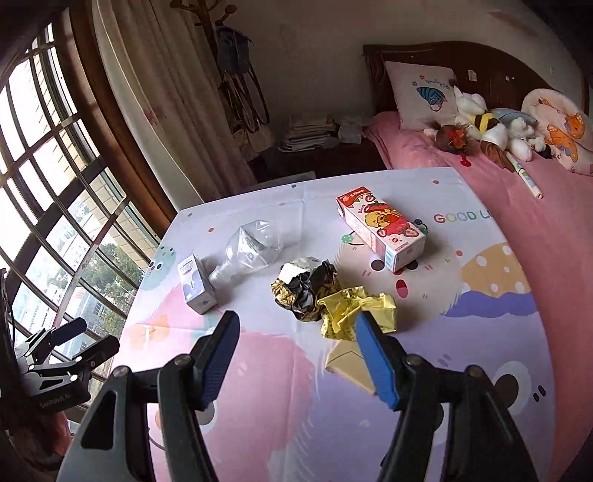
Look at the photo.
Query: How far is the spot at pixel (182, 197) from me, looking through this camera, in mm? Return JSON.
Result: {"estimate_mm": 692}
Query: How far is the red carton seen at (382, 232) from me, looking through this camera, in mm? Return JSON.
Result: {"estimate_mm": 259}
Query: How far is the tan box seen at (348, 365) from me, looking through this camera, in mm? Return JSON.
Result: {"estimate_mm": 187}
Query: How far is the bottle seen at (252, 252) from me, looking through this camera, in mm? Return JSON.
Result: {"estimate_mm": 313}
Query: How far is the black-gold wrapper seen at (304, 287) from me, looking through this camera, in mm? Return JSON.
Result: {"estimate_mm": 225}
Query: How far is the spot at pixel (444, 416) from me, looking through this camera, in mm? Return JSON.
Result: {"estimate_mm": 144}
